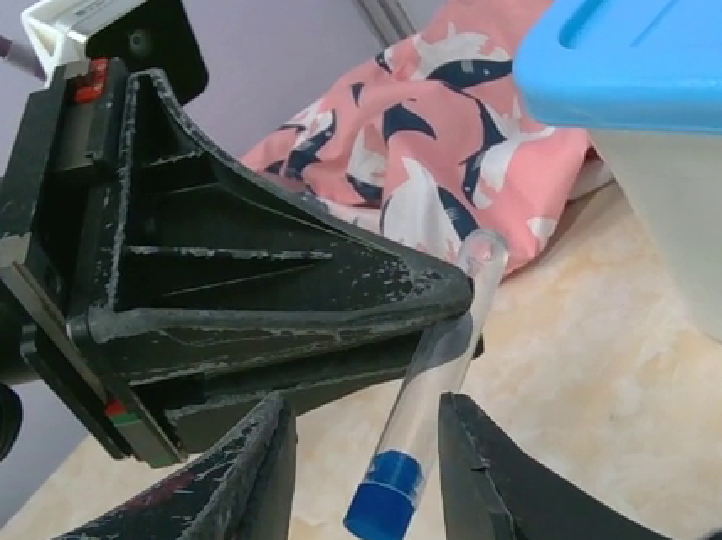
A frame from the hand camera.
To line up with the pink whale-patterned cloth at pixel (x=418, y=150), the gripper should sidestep right.
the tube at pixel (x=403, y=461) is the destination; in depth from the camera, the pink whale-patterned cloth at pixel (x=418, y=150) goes closer
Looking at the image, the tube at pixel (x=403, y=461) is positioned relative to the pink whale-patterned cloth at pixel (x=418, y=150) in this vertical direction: down.
